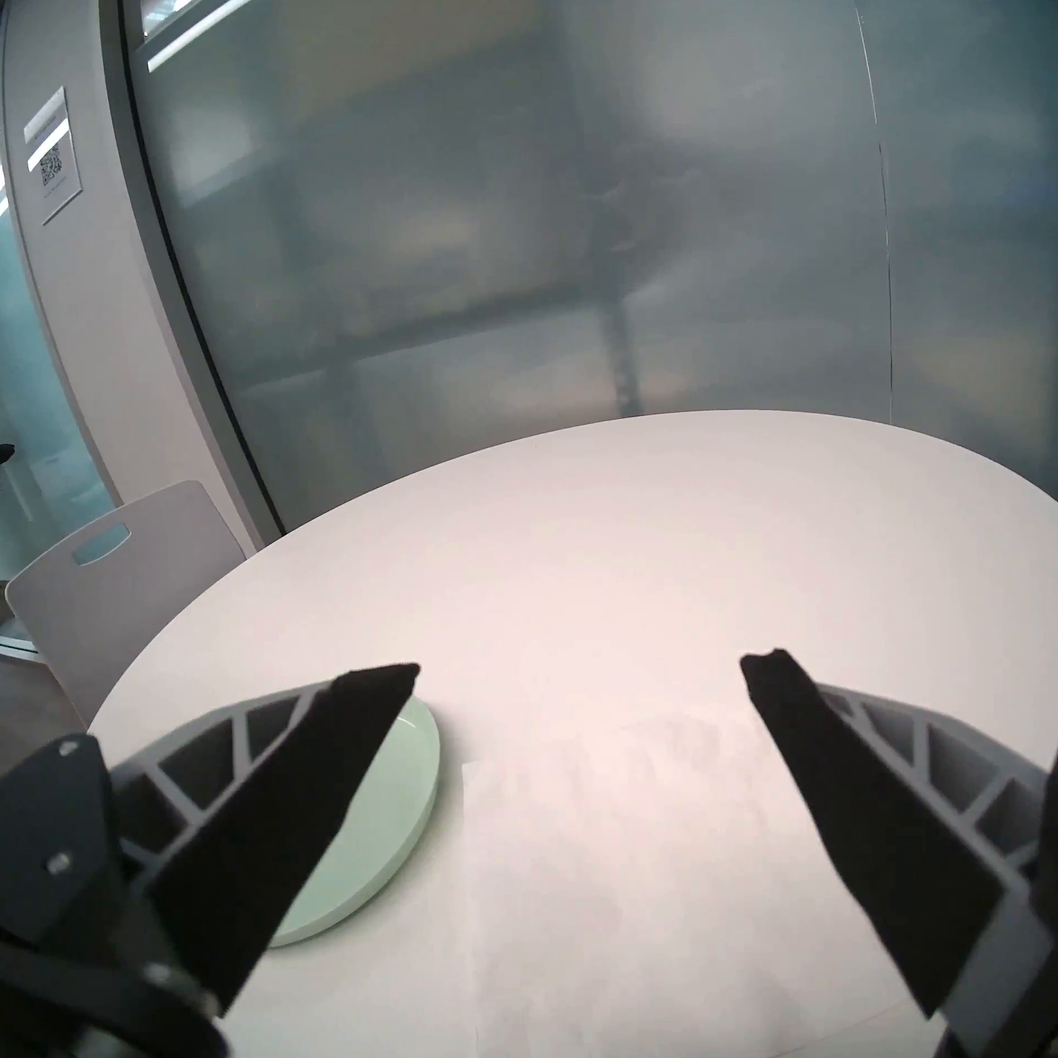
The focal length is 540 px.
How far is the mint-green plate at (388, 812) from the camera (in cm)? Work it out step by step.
Physical size ≈ 12.6 cm
Edges: (321, 931), (436, 726)
Size in the image = √((436 - 321)² + (931 - 726)²) = 235 px
Depth = focal length · physical size / size in the image = 540 · 12.6 / 235 = 29.0 cm
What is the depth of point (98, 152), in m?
0.90
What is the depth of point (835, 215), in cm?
75.1
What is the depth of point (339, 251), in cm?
99.8
